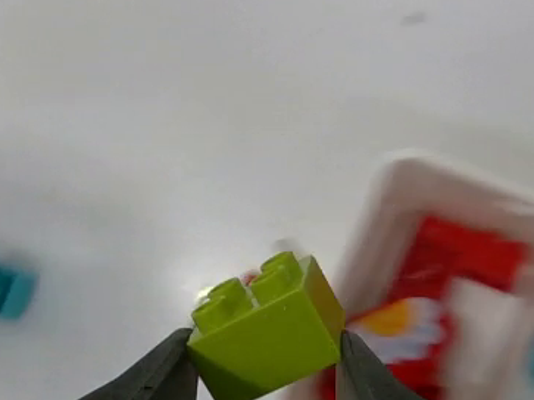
In reality, the yellow-green lego near (264,334) is 4 cm wide.
Along the camera's viewing axis, the yellow-green lego near (264,334) is 13 cm out.
